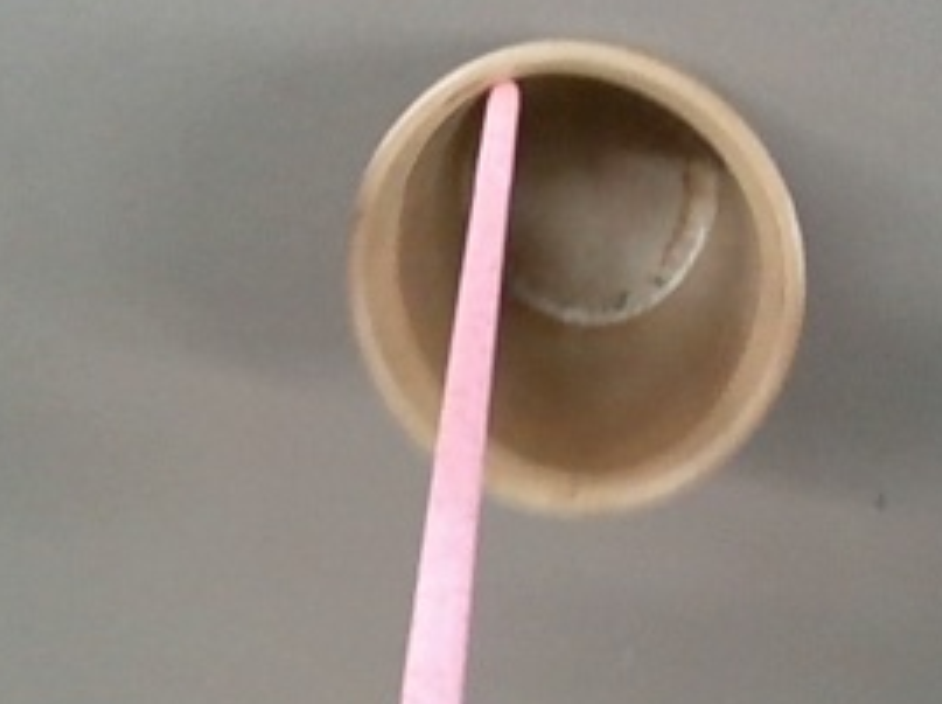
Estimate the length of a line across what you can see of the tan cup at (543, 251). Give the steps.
Real size ~ 8.2 cm
Opposite edges: (386, 141), (767, 408)
Size in pixels = sqrt((767 - 386)**2 + (408 - 141)**2) = 465 px
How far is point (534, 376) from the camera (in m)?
0.318
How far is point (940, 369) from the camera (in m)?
0.366
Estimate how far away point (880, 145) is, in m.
0.350
